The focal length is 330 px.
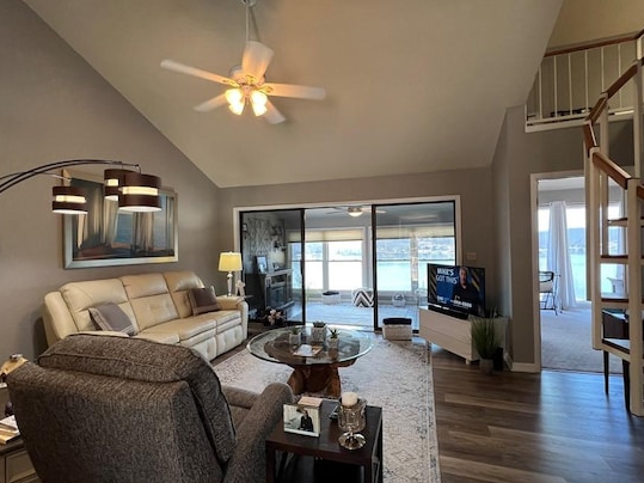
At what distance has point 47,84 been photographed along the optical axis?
3504 millimetres

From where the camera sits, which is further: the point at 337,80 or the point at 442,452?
the point at 337,80

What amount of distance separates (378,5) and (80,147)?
3.50 metres

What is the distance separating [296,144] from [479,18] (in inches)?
100

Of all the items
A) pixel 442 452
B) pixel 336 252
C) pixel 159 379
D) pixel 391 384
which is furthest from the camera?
pixel 336 252

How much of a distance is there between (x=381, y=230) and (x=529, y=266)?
86.7 inches

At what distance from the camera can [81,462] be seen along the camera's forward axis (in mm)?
1135

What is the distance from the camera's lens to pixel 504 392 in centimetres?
307

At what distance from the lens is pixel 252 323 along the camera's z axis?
5.85 m

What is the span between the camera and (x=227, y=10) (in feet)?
10.1

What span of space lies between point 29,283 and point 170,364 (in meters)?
3.30

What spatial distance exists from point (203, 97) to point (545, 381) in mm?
5011

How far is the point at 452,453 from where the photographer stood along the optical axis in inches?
86.4

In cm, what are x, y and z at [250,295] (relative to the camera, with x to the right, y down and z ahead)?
(-124, 95, 569)

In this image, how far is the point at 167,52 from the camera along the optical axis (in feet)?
11.8

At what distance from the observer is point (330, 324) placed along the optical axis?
6006mm

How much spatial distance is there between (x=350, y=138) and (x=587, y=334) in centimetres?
472

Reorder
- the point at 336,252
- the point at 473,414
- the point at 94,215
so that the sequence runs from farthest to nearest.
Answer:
the point at 336,252 → the point at 94,215 → the point at 473,414

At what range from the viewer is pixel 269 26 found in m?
3.18

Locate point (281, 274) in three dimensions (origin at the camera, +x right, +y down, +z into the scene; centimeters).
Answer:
(-75, 61, 607)

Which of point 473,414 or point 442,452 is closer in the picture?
point 442,452

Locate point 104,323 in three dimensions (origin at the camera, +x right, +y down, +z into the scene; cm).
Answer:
(-213, 80, 322)

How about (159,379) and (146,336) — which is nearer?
(159,379)
